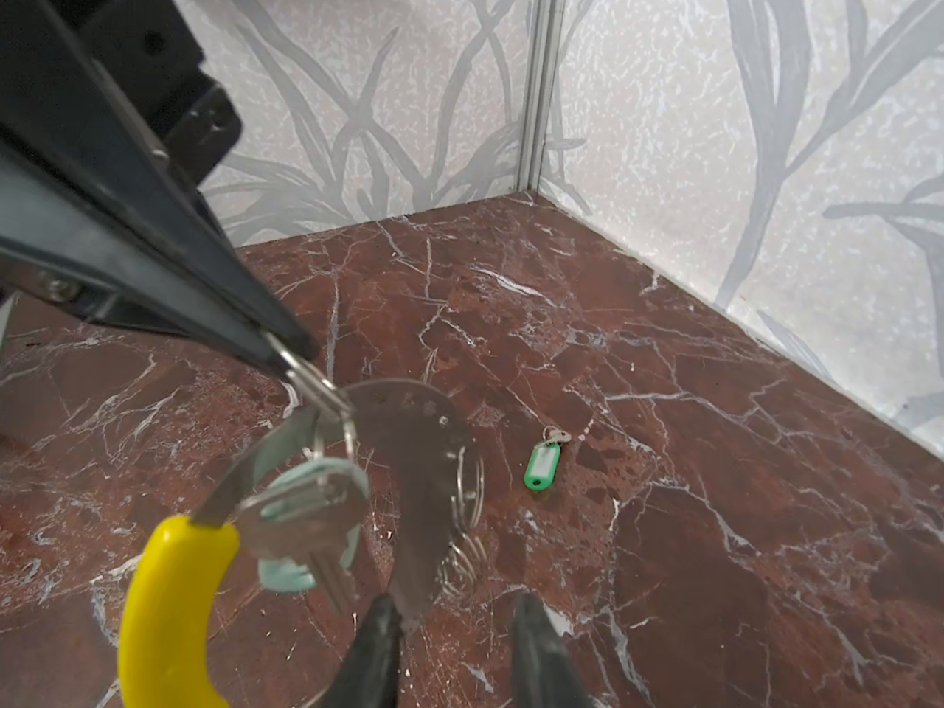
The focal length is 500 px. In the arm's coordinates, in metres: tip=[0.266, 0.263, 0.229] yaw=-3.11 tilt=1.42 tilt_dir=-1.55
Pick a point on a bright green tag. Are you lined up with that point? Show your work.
Bright green tag: at (543, 464)
Where the gripper would land if lowered straight down: below the image
Error right in the image: about 0.087 m
Error up in the image: about 0.216 m
Image right, in the arm's axes = (cos(yaw), sin(yaw)) = (cos(-3.11), sin(-3.11)) = (-1.000, -0.032)
Image up, in the arm's axes = (-sin(yaw), cos(yaw)) = (0.032, -1.000)
Move = error right * image right + error up * image up = 0.087 * (-1.000, -0.032) + 0.216 * (0.032, -1.000) = (-0.080, -0.219) m
Target = tip + move = (0.266, 0.263) + (-0.080, -0.219) = (0.186, 0.044) m
Length of the move = sqrt((-0.080)^2 + (-0.219)^2) = 0.233 m
Lined up (within 0.02 m)? 0.233 >= 0.02, so no
